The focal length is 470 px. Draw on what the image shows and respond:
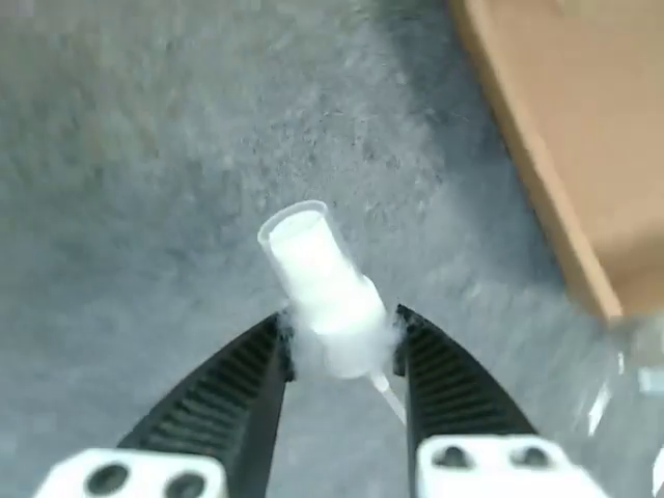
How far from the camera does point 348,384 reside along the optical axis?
0.743ft

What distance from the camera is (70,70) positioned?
0.230 metres

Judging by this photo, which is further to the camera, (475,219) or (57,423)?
(57,423)

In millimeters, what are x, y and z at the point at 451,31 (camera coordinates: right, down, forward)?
(49, -88, 191)

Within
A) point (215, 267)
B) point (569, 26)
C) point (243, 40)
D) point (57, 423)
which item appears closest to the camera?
point (569, 26)

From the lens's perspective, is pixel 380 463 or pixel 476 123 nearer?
pixel 476 123

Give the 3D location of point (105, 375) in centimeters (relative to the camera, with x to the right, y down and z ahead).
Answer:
(-12.3, 6.9, 25.5)

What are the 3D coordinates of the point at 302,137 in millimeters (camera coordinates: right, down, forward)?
(-13, -50, 211)

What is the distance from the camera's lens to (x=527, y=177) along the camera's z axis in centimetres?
18.3

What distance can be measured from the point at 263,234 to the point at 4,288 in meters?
0.158

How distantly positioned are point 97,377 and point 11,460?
0.091 m

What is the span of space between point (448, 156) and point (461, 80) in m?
0.031

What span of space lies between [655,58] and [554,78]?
0.119 ft

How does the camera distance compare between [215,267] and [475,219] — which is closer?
[475,219]

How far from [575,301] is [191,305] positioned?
178mm

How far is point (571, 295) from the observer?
19.7cm

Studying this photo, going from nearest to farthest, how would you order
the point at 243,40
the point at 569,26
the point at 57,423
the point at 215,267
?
the point at 569,26 < the point at 243,40 < the point at 215,267 < the point at 57,423

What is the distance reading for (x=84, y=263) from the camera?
0.246 metres

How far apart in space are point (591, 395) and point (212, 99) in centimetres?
21.4

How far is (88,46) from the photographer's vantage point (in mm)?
226

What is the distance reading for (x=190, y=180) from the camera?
226 mm

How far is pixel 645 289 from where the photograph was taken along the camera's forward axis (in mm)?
172

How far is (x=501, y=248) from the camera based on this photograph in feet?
0.657
